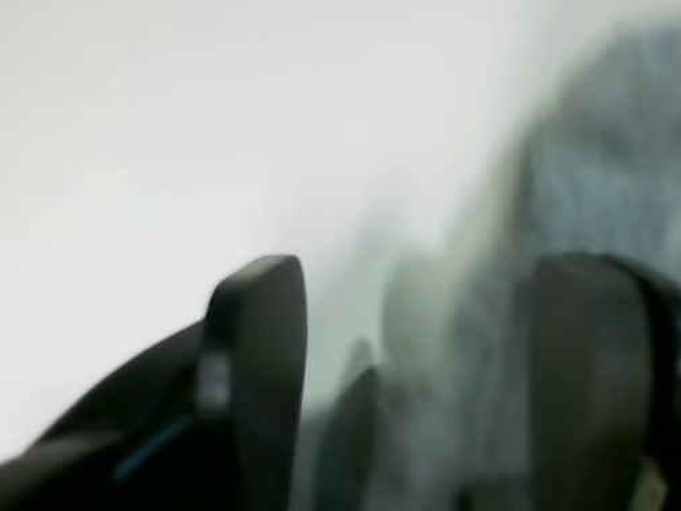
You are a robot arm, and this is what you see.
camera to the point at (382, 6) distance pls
Approximately 22.5cm.

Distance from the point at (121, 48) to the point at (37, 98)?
About 2.6cm, straight-line.

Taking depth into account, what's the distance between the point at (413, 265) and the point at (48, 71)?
Somewhere around 10.9cm.

